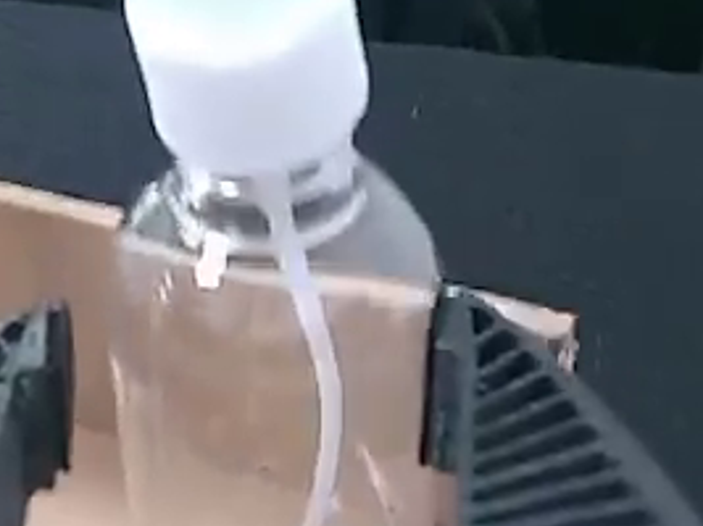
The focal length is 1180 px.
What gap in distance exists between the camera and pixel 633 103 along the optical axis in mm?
346

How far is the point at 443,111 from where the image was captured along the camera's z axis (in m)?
0.344

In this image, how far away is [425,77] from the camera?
358 mm

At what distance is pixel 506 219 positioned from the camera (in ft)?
1.009

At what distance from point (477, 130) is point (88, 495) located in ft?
0.506

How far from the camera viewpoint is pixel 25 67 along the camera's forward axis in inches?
14.36

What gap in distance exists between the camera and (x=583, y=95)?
1.148 feet

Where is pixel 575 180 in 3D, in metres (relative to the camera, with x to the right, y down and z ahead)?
(0.059, -0.022, 0.320)

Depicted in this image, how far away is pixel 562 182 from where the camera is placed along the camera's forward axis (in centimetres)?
31.9

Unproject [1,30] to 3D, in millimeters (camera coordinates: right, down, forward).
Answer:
(-116, -77, 381)

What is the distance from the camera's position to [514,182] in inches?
12.57

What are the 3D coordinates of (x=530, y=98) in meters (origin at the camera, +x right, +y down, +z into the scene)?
(0.052, -0.048, 0.349)

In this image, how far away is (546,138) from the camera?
0.334 metres
